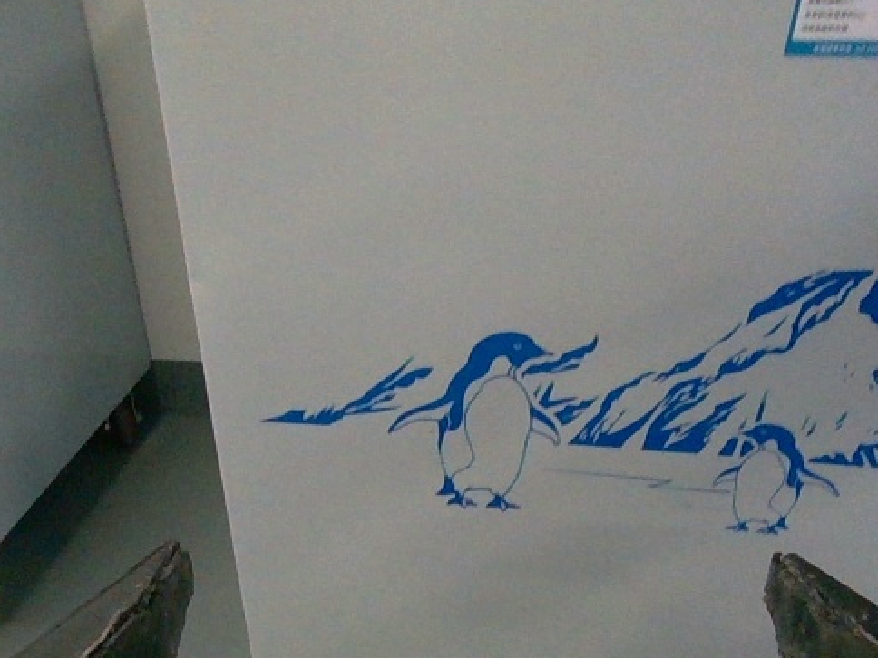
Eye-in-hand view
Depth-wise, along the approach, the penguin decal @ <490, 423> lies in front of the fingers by 30.3 centimeters.
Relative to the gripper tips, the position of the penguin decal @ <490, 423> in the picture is higher.
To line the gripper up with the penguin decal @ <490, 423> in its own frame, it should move 3.9 centimeters right and 15.1 centimeters down.
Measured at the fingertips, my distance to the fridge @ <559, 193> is 30.5 centimeters.
